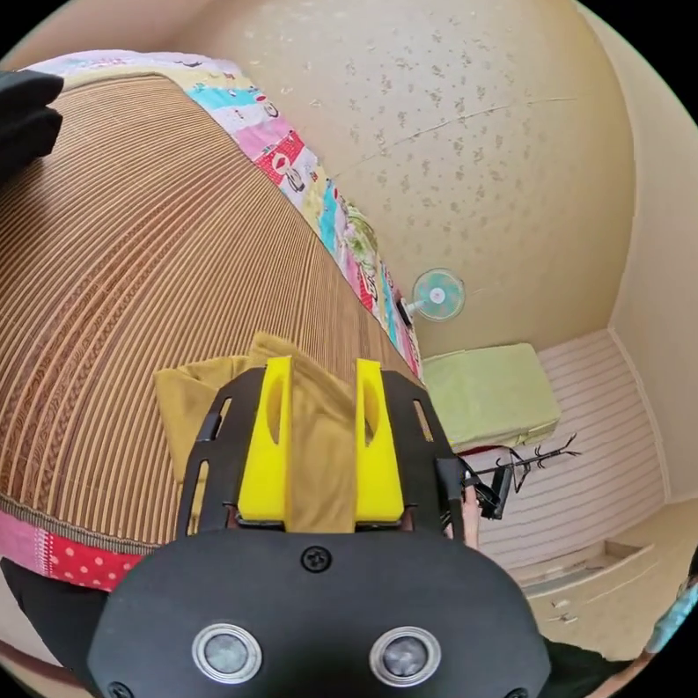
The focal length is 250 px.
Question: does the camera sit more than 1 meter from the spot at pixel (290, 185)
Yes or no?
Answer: no

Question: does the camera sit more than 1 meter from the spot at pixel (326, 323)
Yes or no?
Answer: no

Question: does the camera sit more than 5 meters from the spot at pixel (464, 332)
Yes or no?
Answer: no

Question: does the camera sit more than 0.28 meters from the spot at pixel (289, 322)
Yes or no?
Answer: yes

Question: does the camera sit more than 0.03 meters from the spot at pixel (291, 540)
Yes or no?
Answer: yes

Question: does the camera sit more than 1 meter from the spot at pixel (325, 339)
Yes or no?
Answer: no

